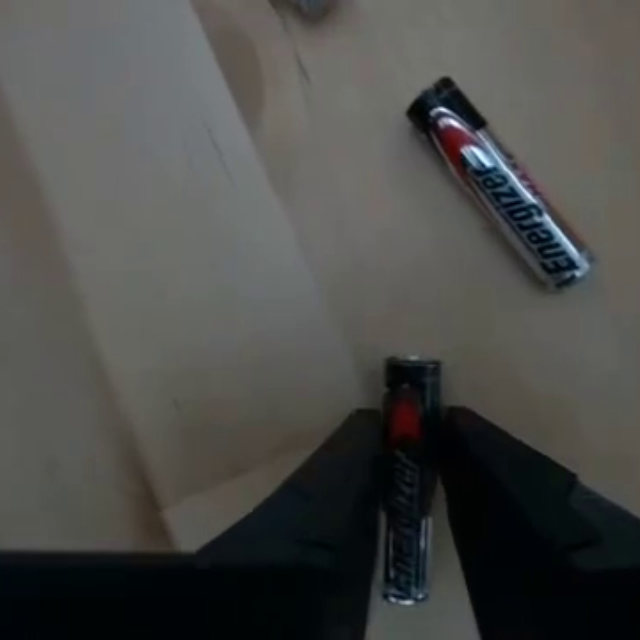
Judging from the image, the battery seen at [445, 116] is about 4.0cm long.
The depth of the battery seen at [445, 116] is 9.4cm.
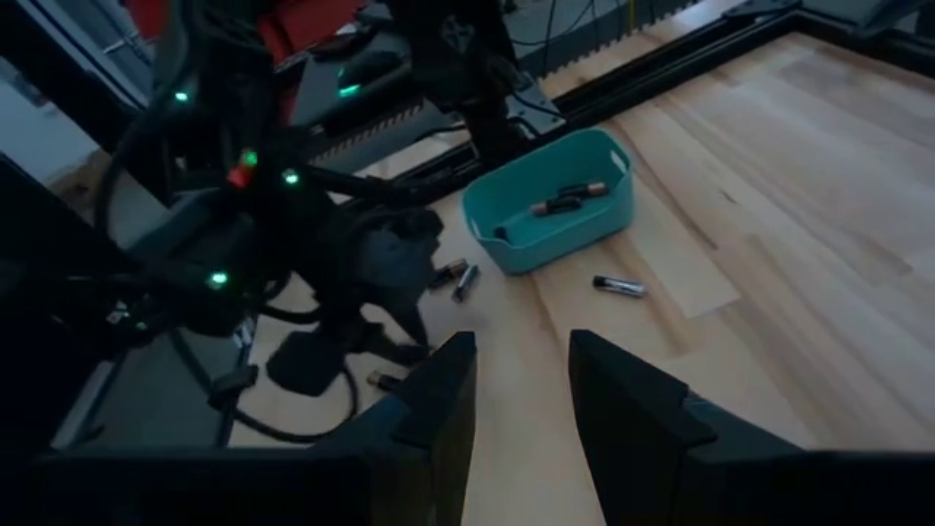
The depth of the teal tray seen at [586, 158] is 47.9cm.
